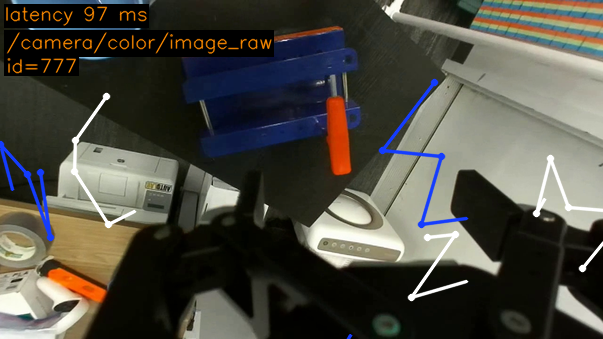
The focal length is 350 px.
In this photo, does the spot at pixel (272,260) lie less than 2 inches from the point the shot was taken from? No
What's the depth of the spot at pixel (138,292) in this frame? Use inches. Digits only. 3.2
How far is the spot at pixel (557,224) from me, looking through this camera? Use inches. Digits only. 4.4
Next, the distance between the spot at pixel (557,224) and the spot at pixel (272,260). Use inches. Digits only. 3.7
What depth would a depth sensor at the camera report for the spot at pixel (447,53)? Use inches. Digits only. 67.1
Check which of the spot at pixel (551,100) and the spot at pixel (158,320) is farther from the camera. spot at pixel (551,100)
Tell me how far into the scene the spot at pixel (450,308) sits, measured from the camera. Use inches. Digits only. 3.1
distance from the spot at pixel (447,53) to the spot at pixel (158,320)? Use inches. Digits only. 74.6
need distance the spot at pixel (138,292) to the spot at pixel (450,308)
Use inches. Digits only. 2.9
